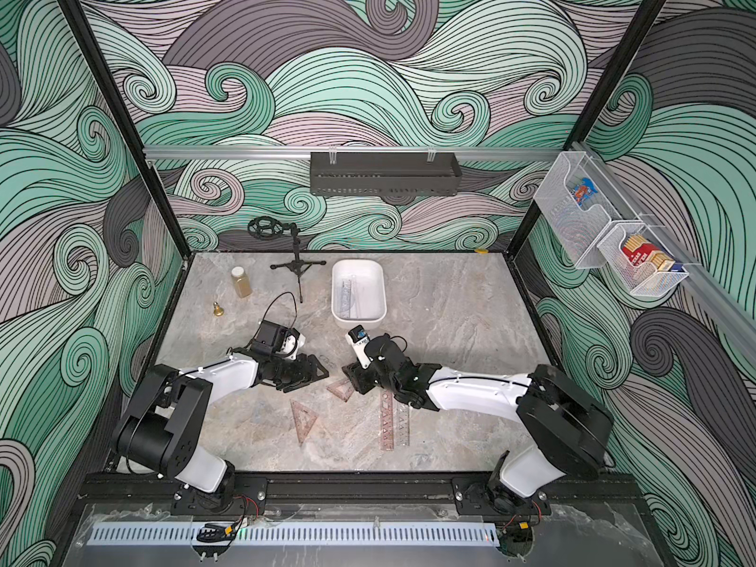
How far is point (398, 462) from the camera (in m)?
0.796
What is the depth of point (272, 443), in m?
0.826
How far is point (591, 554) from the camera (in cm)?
70.4
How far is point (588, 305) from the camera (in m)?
0.916
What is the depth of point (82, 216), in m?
0.770
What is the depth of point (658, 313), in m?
0.718
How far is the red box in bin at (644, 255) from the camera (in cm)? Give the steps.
Physical size ≈ 8.8 cm
Edge pixels: (626, 240), (663, 270)
Size in pixels = √((663 - 626)² + (270 - 240)²) = 48 px
Focal length ≈ 340 px
Distance from the camera = focal length × physical size / size in pixels = 340 × 8.8 / 48 = 62.3 cm
